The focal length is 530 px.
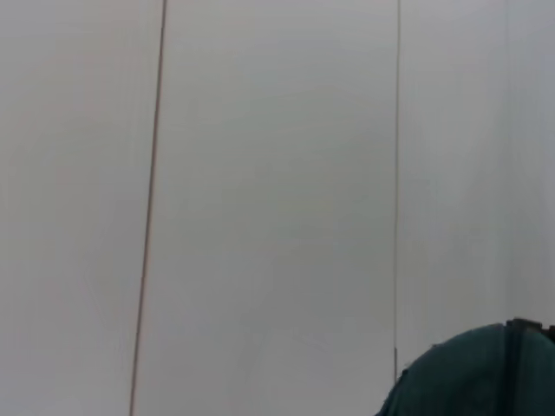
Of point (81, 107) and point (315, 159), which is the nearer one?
point (81, 107)

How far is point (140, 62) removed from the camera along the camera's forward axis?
0.48 m

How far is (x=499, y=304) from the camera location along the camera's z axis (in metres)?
0.90

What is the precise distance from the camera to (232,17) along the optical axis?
555 mm

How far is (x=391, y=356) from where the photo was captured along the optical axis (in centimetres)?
68.7

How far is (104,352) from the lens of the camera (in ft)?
1.42

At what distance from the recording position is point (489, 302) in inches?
34.31

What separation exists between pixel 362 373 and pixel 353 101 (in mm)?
339

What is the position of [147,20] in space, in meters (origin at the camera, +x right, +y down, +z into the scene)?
(-0.113, -0.174, 0.486)

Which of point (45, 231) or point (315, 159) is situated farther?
point (315, 159)

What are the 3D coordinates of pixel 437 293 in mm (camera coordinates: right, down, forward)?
(241, 121, 771)

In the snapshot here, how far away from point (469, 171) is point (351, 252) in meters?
0.33

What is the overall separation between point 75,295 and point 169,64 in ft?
0.74

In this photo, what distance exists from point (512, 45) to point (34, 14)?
0.89 metres

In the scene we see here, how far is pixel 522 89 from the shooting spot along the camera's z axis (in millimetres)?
1029

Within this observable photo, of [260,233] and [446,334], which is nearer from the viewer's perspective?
[260,233]

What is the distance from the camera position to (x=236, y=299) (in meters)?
0.53

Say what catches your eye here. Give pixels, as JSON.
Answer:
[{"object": "bag", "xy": [473, 373]}]
